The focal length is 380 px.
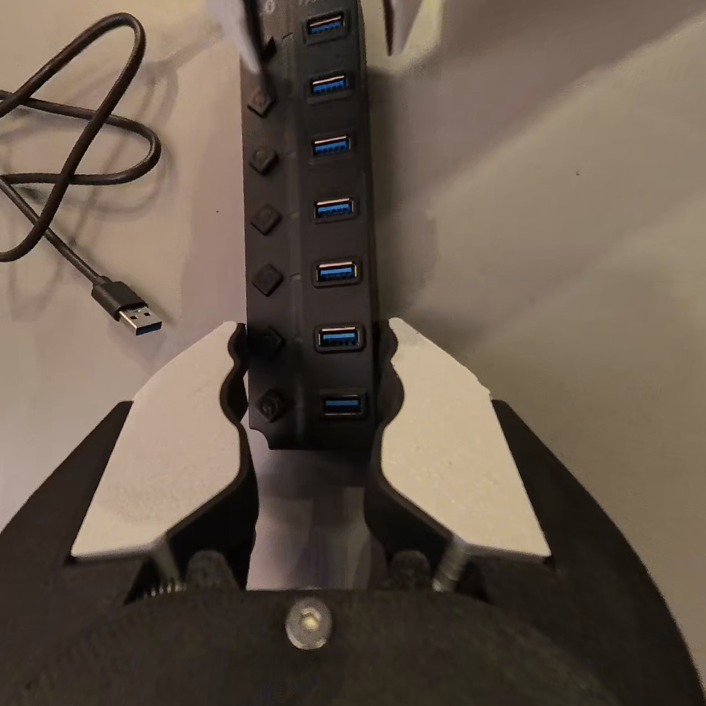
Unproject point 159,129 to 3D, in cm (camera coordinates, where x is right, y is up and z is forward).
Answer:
(-8.9, 10.2, 16.7)

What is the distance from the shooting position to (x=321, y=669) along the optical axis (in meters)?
0.045

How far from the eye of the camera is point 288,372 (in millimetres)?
130

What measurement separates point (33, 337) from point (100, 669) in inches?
7.20

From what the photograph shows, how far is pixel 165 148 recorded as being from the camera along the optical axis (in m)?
0.166

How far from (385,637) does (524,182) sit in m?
0.147

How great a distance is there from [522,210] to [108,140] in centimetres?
18.4

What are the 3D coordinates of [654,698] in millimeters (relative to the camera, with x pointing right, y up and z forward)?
(35, -41, 50)

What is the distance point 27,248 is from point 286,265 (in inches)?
4.74

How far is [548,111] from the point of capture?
0.478 ft

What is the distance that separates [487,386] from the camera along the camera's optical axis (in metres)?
0.141

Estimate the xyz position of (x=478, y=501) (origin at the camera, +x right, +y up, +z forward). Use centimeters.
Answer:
(2.1, -2.6, 7.1)

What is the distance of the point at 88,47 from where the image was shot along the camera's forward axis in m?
0.175

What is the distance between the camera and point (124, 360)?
161 millimetres

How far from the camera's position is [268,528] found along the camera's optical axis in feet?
0.484

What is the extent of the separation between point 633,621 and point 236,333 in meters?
0.102

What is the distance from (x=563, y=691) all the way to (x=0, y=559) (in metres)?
0.078

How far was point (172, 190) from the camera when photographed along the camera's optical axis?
164mm
